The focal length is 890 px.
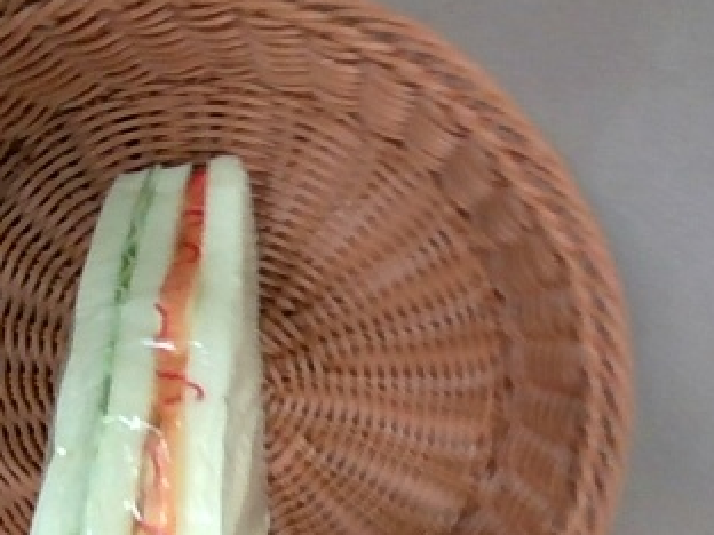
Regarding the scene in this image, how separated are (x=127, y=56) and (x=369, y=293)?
11.8 cm

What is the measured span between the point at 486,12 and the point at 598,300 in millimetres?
117

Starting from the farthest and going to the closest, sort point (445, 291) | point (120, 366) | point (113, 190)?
point (445, 291) > point (113, 190) > point (120, 366)

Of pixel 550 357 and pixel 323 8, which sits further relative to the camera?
pixel 550 357

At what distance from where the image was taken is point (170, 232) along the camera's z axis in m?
0.29

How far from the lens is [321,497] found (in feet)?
1.16

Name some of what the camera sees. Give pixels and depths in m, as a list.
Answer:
- sandwich (161, 398): 0.262 m
- basket (516, 193): 0.286 m

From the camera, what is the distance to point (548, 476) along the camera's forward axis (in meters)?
0.32

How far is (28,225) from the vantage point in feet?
1.11

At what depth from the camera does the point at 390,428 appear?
0.34 metres

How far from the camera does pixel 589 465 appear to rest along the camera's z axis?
0.30 m

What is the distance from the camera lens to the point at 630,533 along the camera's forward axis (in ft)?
1.19

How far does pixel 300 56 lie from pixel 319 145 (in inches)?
1.55

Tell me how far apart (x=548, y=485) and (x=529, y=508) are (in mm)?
13

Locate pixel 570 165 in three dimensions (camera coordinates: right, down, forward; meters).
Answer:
(0.083, -0.039, 0.334)

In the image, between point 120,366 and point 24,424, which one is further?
point 24,424

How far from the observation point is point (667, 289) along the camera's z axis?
341 millimetres

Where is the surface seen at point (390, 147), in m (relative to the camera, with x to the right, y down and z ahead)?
(0.013, -0.044, 0.326)
